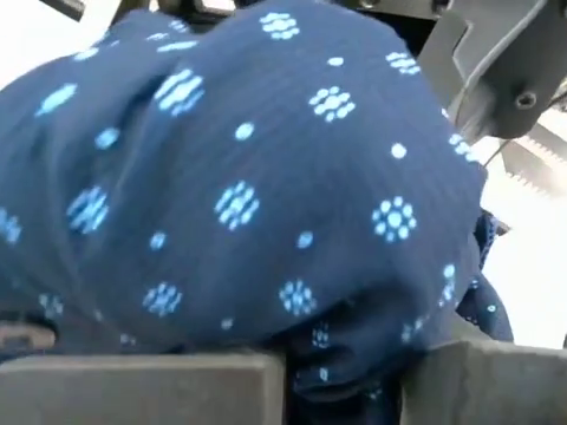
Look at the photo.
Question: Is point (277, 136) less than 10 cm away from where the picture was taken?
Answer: yes

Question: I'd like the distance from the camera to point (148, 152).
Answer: 5.3 cm

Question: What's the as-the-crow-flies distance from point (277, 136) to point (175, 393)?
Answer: 3.4 cm

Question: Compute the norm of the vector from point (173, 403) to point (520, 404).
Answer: 3.6 cm

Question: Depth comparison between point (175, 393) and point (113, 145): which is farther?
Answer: point (113, 145)

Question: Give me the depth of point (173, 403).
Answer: 3.5 cm

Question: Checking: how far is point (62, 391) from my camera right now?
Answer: 3.4 cm

